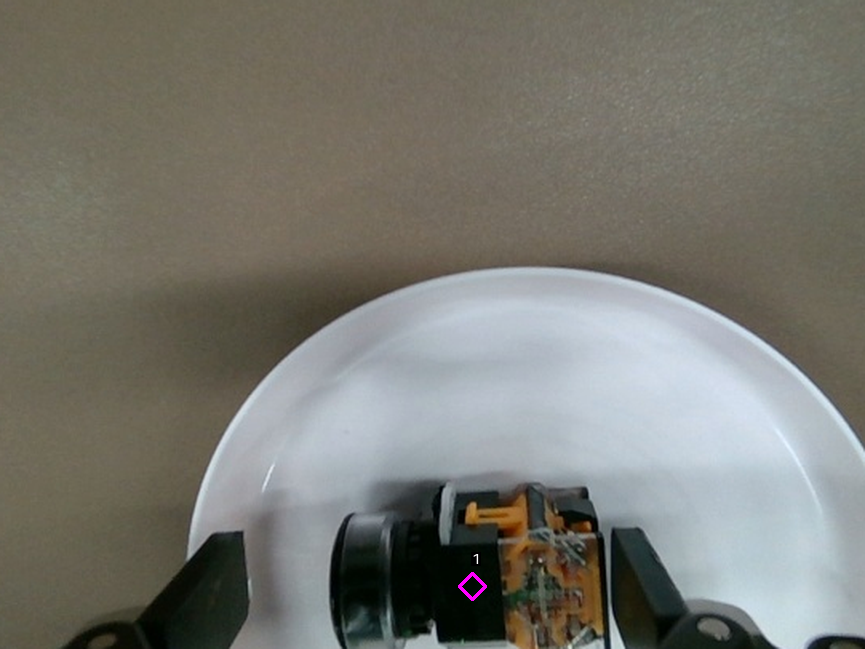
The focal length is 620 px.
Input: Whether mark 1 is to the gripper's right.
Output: Yep
